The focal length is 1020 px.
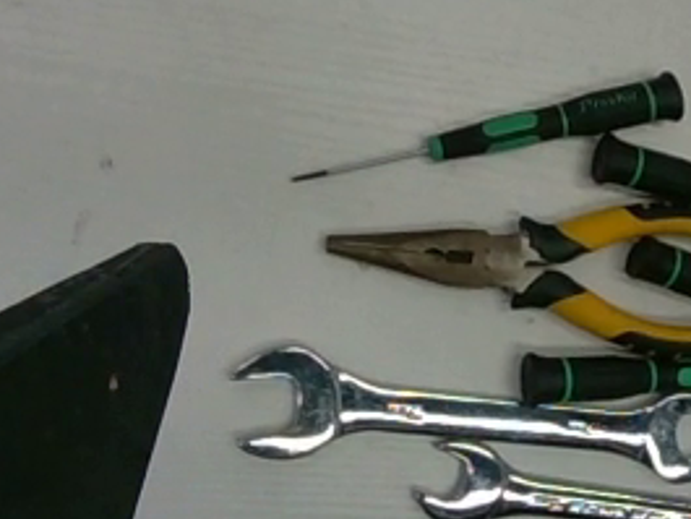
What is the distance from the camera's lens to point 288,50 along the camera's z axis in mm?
358

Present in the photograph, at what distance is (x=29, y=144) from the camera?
0.35 metres

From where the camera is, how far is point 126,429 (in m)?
0.14

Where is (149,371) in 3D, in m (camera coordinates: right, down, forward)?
(-0.025, 0.015, 0.145)

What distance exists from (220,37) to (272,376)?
0.382 feet

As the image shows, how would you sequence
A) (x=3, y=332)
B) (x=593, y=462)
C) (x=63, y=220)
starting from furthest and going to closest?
(x=593, y=462), (x=63, y=220), (x=3, y=332)

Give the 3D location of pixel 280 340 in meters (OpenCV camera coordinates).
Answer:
(-0.021, 0.027, 0.359)

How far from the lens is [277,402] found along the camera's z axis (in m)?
0.36

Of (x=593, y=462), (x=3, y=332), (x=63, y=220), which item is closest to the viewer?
(x=3, y=332)

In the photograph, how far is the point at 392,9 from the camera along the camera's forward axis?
0.36 m

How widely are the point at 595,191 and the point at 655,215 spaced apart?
0.079ft

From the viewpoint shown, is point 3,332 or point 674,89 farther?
point 674,89

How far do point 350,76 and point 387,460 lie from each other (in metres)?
0.13

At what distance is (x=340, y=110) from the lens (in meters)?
0.36

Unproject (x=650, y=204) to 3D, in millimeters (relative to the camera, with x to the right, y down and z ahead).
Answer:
(114, -20, 369)

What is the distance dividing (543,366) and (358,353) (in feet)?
0.21

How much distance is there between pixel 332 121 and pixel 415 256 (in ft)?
0.18

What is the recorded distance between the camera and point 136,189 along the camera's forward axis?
13.86 inches

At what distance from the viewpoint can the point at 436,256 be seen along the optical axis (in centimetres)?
35.8

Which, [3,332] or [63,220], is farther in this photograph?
[63,220]

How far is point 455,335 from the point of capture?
1.203 ft

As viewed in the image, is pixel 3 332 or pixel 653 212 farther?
pixel 653 212

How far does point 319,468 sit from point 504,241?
100 millimetres
